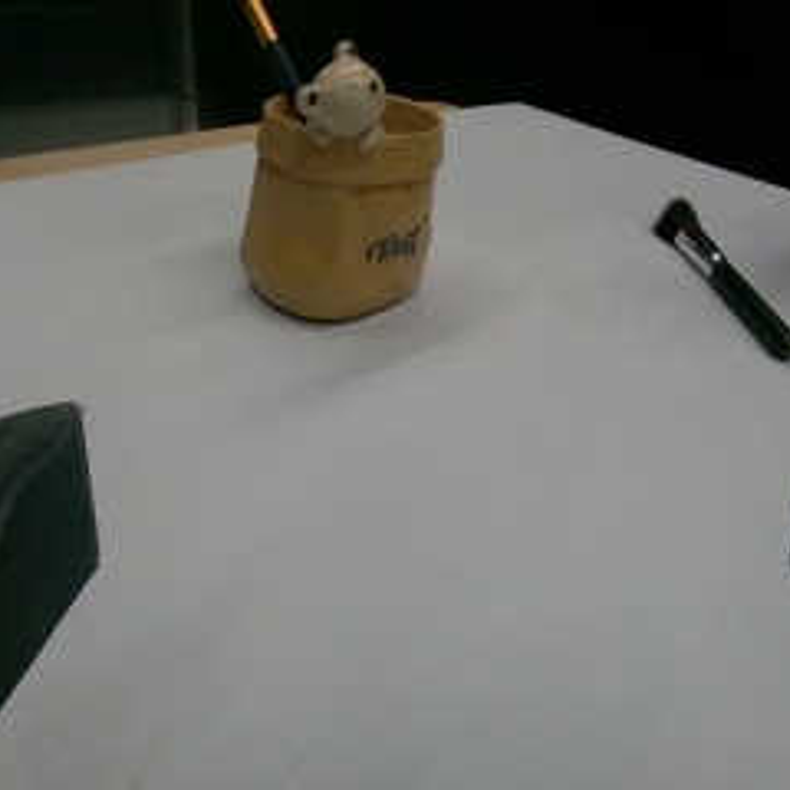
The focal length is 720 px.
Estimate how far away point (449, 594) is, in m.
0.19
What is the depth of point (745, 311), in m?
0.34
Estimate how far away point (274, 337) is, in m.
0.29
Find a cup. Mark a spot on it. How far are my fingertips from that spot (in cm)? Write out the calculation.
Where the fingertips would meet: pixel (433, 443), depth ≈ 11.4 cm
Cup: pixel (334, 225), depth ≈ 27.8 cm
Forward = object depth - fingertip depth = 27.8 - 11.4 = 16.4 cm
Right of the fingertips ≈ -2.5 cm
Down from the fingertips ≈ -7.4 cm
Total distance = sqrt(forward^2 + right^2 + down^2) = sqrt(16.4^2 + (-2.5)^2 + (-7.4)^2) = 18.2 cm
